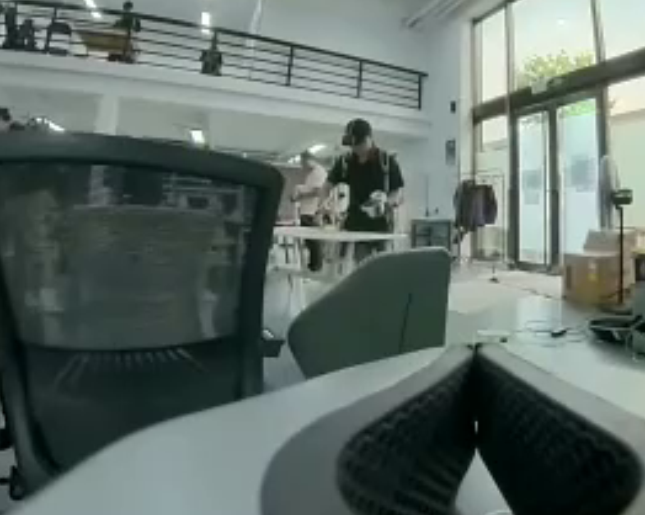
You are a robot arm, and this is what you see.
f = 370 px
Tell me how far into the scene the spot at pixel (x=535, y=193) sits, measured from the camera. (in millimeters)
approximately 4147 mm
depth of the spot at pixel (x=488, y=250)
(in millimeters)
approximately 4914 mm
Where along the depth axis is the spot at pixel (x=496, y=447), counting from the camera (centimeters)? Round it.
approximately 10 cm
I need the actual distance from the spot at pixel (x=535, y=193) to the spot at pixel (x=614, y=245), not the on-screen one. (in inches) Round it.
approximately 64 in
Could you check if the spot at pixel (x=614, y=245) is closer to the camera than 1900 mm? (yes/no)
no
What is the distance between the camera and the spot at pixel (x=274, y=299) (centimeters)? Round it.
approximately 343 cm
